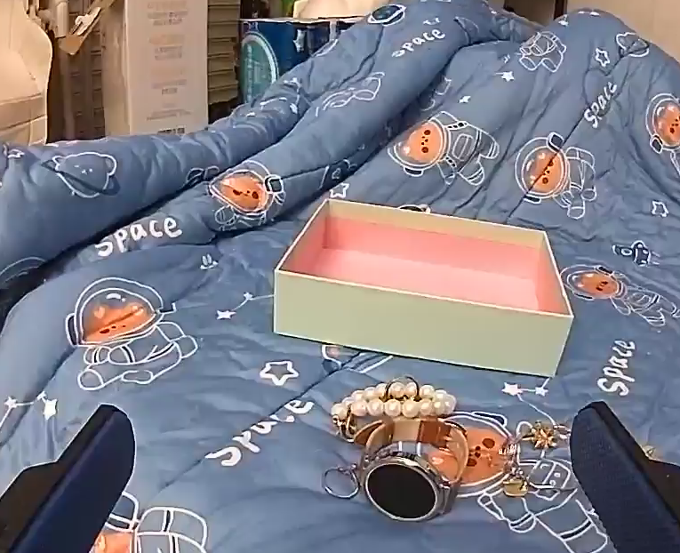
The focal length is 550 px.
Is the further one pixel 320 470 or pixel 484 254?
pixel 484 254

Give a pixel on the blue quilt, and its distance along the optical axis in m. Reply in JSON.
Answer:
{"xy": [662, 228], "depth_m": 0.560}

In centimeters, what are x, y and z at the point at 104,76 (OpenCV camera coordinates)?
(-39.1, -32.5, 79.9)

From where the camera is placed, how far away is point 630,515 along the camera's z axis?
79 mm

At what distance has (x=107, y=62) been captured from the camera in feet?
2.49

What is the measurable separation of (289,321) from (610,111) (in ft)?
1.54

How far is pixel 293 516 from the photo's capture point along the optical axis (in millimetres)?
234

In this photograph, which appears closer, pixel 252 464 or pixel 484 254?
pixel 252 464

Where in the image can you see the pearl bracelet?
[396,402]

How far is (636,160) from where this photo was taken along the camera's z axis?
586 mm

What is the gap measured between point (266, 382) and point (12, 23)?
1.32 m

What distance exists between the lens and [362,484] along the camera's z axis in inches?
10.04

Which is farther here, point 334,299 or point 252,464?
point 334,299

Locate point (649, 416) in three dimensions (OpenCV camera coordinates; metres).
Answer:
(0.201, 0.094, 0.308)

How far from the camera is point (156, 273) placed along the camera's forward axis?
0.40m

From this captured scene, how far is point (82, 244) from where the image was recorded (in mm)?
405

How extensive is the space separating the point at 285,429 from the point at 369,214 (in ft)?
0.80

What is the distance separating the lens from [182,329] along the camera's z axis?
13.92 inches

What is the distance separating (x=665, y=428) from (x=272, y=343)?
0.878 ft
